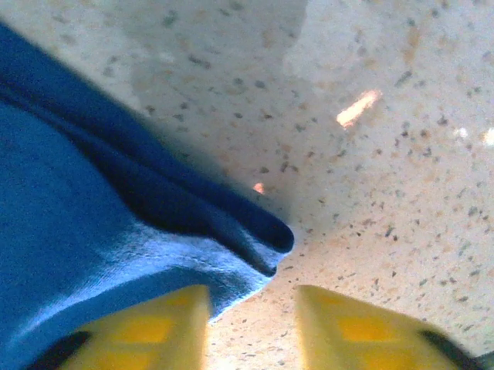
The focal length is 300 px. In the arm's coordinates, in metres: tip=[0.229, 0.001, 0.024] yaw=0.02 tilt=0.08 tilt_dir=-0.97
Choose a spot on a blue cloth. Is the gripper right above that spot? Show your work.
Blue cloth: pixel (110, 225)
Where the gripper would land: (251, 280)
Offset right in the picture: about -0.039 m
Offset up in the picture: about 0.026 m
Picture right, in the arm's axes = (cos(yaw), sin(yaw)) = (cos(0.02), sin(0.02)) = (1.000, 0.020)
Picture up, in the arm's axes = (-sin(yaw), cos(yaw)) = (-0.020, 1.000)
Move = offset right * picture right + offset up * picture up = -0.039 * (1.000, 0.020) + 0.026 * (-0.020, 1.000) = (-0.040, 0.025) m
New position = tip + move = (0.229, 0.001) + (-0.040, 0.025) = (0.189, 0.026) m
Distance to move = sqrt((-0.040)^2 + 0.025^2) = 0.047 m
Lined up (within 0.02 m)? 0.047 >= 0.02, so no
